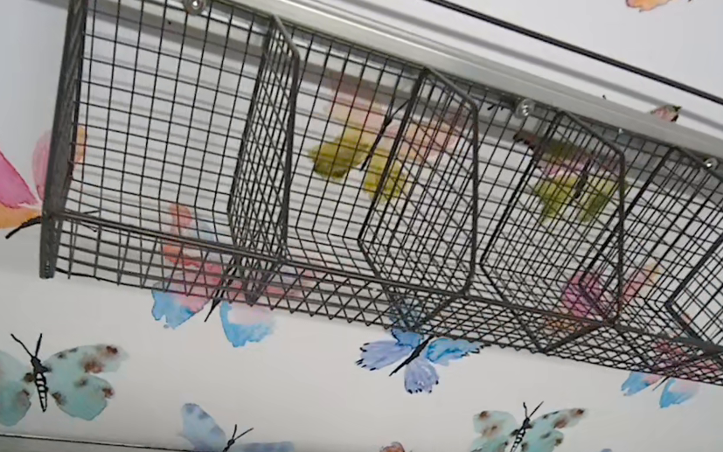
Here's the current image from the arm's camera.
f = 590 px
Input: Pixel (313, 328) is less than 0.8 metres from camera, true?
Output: Yes.
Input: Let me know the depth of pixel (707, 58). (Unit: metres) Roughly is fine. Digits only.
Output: 0.54
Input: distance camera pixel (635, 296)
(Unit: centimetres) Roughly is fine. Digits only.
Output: 62
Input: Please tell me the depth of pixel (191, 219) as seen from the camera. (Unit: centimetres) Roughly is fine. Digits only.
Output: 45
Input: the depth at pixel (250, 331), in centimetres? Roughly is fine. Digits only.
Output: 53
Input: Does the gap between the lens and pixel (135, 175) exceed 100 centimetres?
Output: No.
